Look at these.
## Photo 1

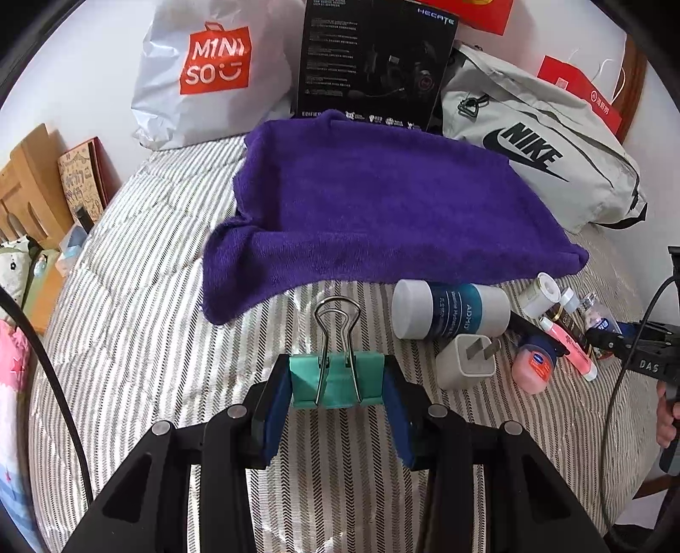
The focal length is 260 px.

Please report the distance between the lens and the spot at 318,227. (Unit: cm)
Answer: 20.0
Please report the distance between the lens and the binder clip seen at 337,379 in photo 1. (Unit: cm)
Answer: 10.8
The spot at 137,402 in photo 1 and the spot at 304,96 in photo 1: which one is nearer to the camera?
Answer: spot at 137,402 in photo 1
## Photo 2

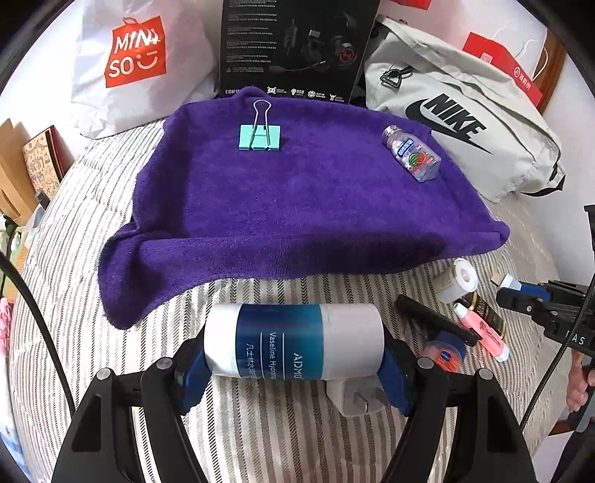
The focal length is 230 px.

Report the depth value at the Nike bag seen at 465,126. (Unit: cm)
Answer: 21.6
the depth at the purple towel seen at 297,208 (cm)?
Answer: 18.1
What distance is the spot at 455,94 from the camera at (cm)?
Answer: 20.4
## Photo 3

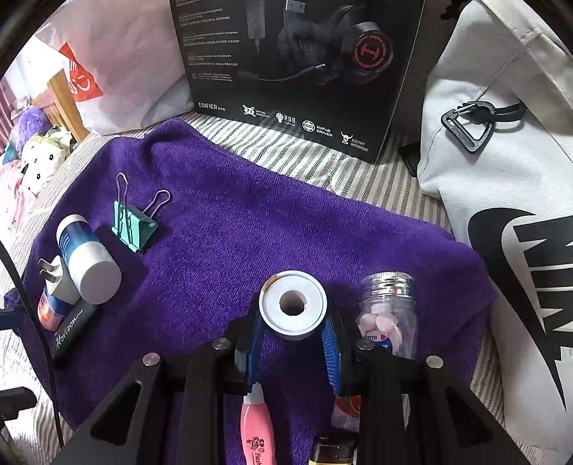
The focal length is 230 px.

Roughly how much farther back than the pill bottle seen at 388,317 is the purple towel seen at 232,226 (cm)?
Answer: 6.0
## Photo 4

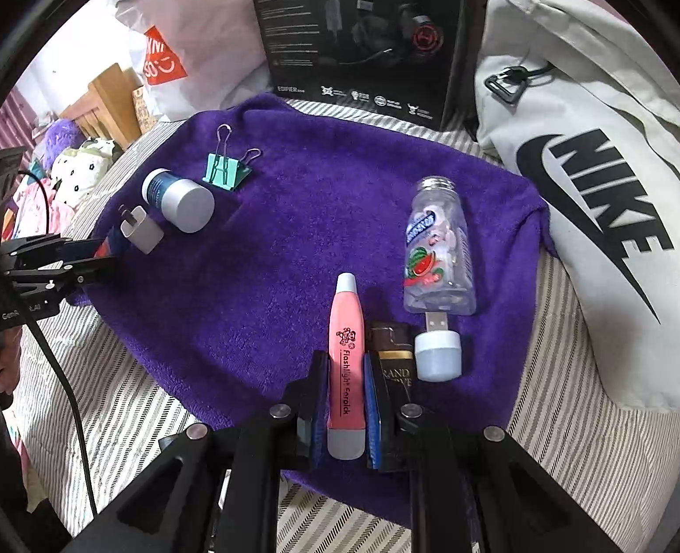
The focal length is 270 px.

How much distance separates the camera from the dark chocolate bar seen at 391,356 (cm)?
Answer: 12.7
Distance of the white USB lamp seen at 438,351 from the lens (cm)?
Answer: 11.5
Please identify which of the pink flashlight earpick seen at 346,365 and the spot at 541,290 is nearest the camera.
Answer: pink flashlight earpick seen at 346,365
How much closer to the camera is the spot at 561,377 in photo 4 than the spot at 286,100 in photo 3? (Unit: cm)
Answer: 5.2
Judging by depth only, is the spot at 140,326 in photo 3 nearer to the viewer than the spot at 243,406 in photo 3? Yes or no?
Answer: No
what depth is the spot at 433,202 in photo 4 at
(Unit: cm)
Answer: 13.9
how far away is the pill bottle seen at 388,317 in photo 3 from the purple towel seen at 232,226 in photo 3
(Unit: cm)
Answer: 10.8
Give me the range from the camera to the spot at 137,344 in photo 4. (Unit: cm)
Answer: 11.7
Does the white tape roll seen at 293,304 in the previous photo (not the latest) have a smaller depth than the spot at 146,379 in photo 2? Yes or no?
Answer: No
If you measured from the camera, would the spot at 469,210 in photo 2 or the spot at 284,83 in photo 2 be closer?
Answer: spot at 469,210 in photo 2
